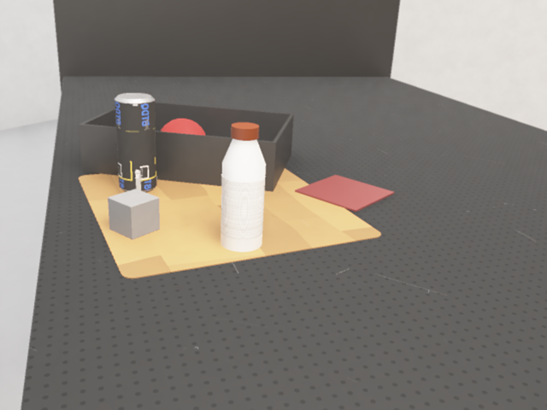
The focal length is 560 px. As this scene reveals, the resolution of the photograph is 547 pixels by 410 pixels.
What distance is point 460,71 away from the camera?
3.622m

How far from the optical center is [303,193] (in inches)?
32.59

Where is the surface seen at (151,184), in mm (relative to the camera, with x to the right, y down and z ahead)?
(-173, -29, 802)

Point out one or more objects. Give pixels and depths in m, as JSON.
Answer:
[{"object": "bottle", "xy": [243, 190], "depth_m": 0.616}, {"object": "block", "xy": [133, 213], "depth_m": 0.648}]

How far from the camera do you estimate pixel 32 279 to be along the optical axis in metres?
2.120

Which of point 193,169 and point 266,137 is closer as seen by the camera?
point 193,169

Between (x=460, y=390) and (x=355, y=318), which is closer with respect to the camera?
(x=460, y=390)

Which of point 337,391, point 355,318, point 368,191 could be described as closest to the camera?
point 337,391

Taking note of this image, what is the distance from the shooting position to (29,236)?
8.086 ft

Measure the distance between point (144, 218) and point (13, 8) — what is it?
3.896m

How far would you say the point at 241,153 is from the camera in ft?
1.994

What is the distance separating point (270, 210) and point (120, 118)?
0.781 feet

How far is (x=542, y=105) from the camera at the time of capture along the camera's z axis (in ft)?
11.255

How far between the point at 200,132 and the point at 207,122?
0.459 feet

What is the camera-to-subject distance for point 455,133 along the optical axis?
1.241m

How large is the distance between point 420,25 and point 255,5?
223.2cm

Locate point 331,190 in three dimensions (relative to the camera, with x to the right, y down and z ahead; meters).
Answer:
(0.087, -0.022, 0.846)

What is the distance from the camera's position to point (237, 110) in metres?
0.999
